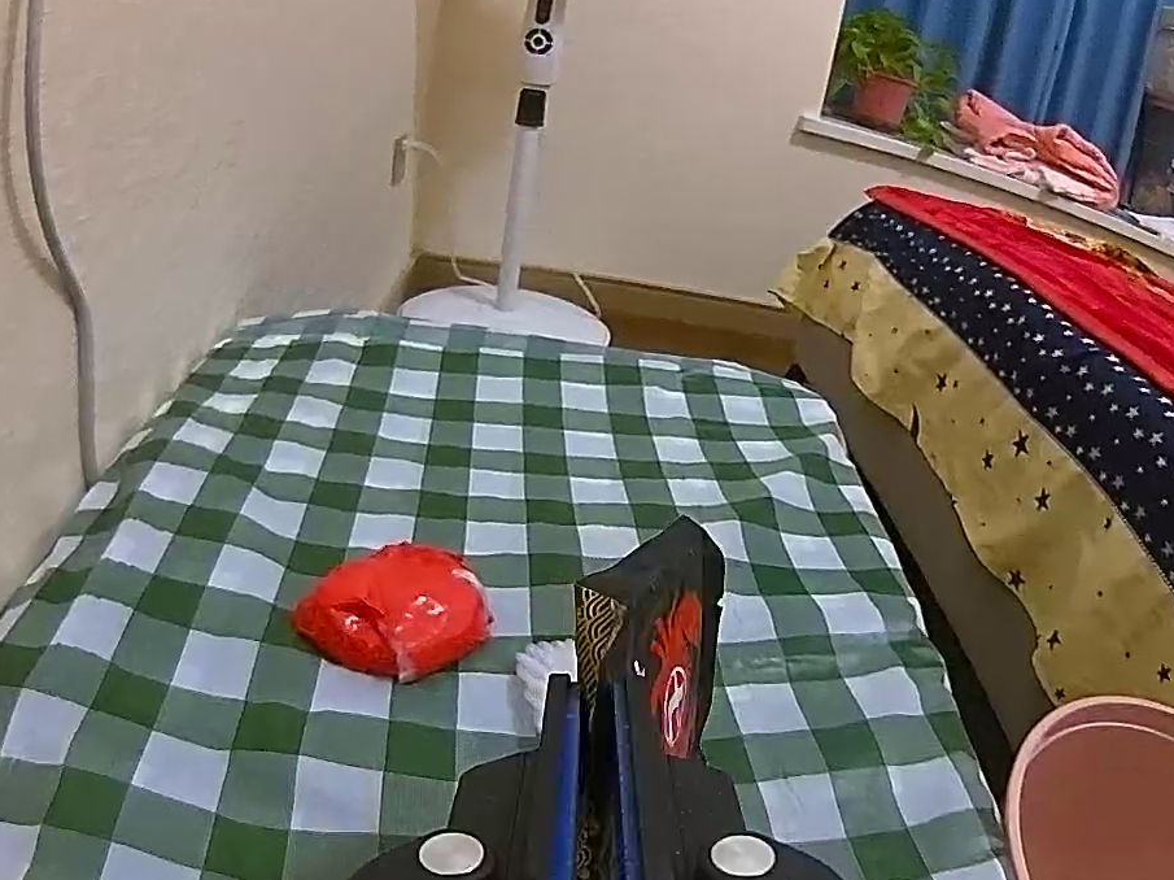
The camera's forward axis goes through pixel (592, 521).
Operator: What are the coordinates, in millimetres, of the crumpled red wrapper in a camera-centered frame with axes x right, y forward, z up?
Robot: (-84, 320, -51)
